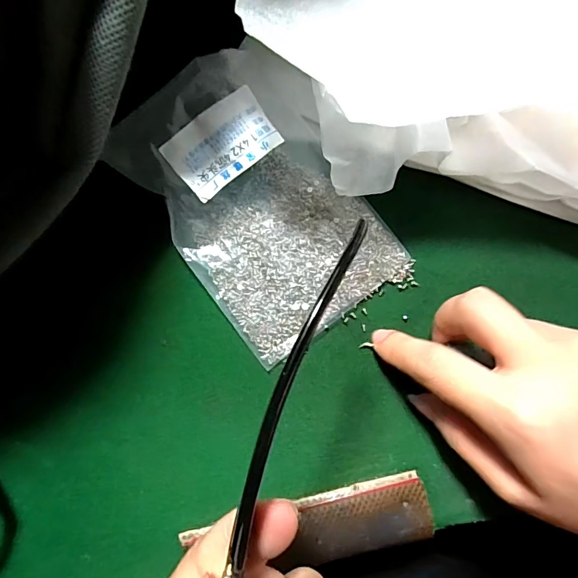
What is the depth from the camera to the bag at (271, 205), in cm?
19.7
